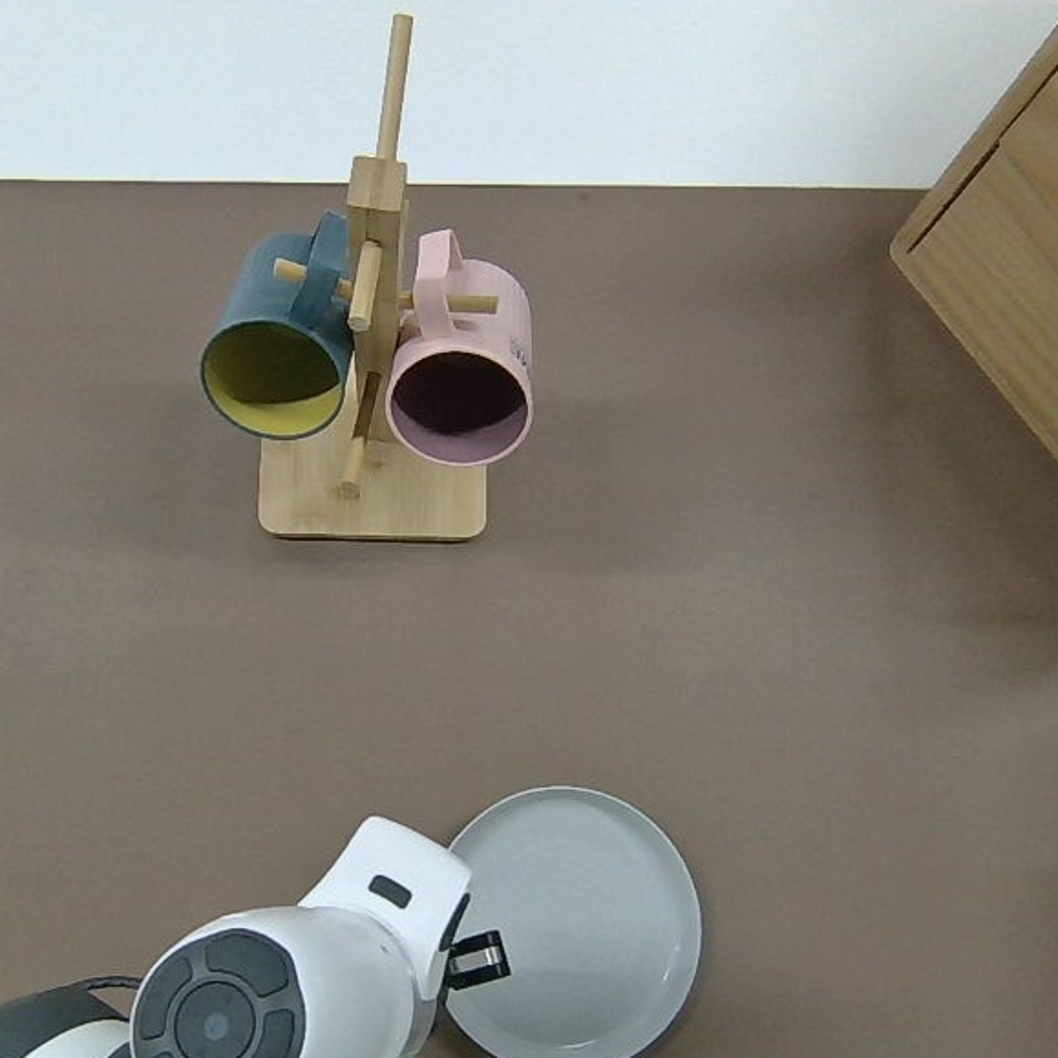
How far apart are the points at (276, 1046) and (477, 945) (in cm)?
27.5
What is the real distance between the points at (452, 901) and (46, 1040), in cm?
19.6
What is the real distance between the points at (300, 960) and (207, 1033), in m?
0.044
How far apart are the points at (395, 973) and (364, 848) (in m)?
0.072
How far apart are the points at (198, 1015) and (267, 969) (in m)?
0.031
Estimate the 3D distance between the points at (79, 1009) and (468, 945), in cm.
24.5
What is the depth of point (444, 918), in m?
0.613
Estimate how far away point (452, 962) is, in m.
0.708
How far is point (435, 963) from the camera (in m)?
0.614
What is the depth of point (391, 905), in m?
0.617
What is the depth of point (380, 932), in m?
0.595
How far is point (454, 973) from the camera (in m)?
0.701
